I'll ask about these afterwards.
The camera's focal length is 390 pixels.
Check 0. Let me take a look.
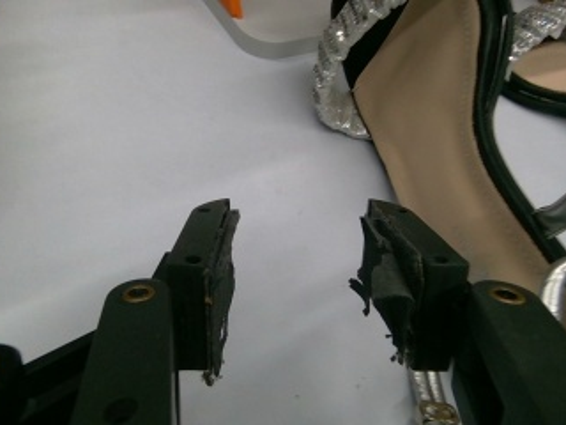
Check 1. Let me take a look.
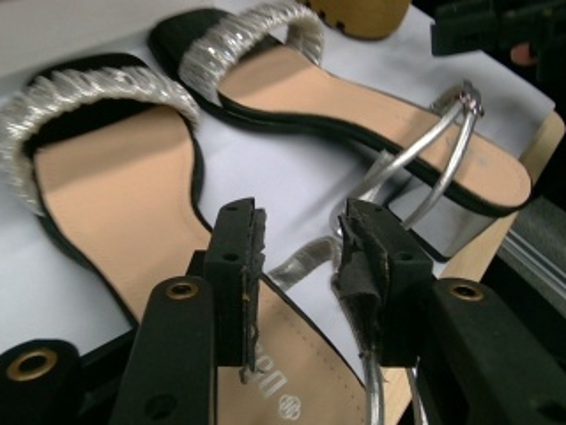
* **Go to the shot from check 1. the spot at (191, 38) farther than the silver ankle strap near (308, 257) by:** 10.1 centimeters
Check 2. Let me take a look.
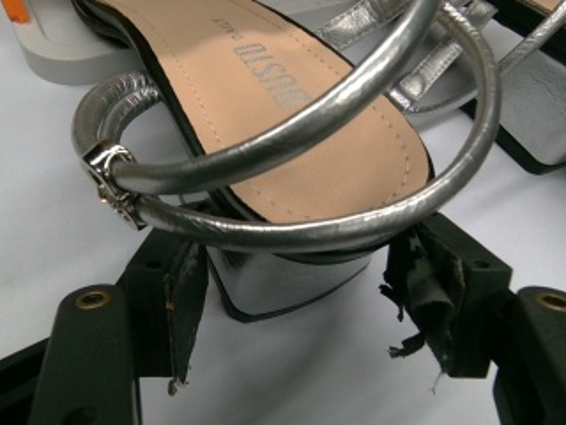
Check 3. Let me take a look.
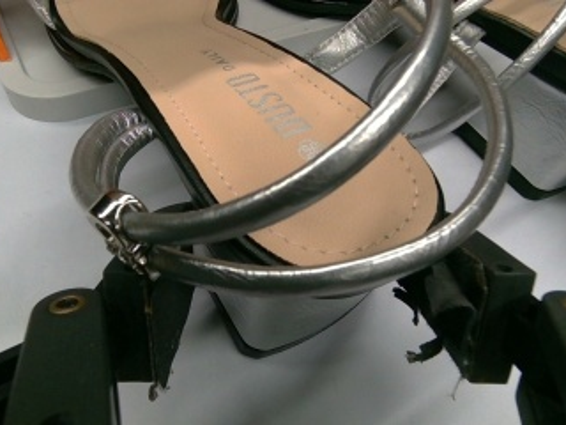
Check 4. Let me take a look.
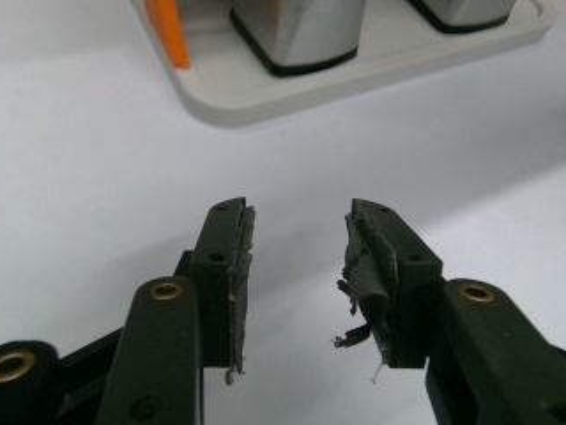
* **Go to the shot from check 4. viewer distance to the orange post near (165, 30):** 15.9 centimeters
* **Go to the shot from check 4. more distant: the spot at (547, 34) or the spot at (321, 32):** the spot at (547, 34)
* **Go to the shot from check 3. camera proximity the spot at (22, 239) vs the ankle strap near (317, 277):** the ankle strap near (317, 277)
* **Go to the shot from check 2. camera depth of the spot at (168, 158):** 14.1 centimeters
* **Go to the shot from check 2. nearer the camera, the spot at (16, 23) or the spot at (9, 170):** the spot at (9, 170)
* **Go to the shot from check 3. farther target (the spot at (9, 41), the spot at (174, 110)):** the spot at (9, 41)
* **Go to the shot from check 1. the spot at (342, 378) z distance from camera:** 12.4 centimeters
